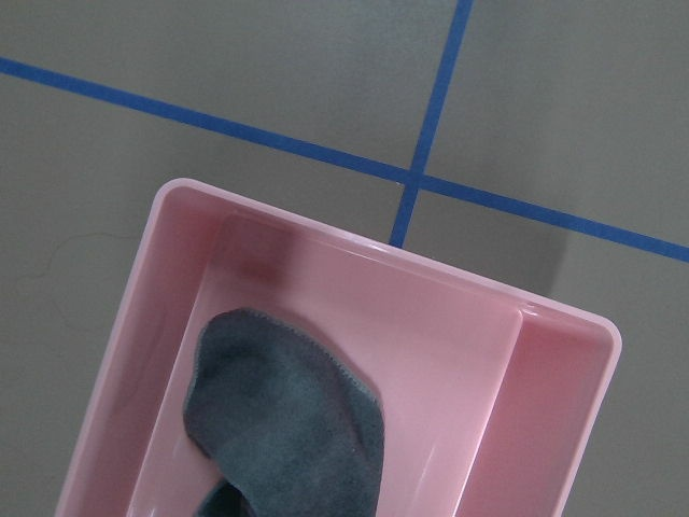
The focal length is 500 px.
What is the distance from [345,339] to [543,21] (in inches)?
10.29

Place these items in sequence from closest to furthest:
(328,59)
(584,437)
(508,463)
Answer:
(584,437) → (508,463) → (328,59)

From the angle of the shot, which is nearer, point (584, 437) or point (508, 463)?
point (584, 437)

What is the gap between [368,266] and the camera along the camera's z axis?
34.7cm

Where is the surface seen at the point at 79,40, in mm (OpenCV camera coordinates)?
(-184, -150, 343)

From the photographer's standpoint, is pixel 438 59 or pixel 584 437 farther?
pixel 438 59

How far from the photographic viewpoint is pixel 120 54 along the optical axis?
0.344 metres

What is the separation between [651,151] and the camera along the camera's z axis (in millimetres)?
350

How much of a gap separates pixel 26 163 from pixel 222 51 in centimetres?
15.8

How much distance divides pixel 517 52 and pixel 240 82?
193mm

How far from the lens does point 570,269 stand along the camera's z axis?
35.3 cm

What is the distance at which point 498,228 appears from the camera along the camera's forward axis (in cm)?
35.1

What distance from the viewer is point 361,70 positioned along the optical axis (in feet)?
1.134

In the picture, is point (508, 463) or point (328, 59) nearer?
point (508, 463)

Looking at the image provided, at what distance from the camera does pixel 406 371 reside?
13.84 inches

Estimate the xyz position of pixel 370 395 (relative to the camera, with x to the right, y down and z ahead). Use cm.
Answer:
(1.7, 9.7, 34.6)

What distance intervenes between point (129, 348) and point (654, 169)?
0.361m

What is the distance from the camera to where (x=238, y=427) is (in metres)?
0.323

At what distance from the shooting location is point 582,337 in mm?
277

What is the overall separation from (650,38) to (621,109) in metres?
0.053

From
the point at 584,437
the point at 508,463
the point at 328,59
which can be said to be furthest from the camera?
the point at 328,59

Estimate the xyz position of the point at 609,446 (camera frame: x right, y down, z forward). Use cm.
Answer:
(19.1, 13.7, 36.0)

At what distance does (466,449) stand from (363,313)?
12.2cm
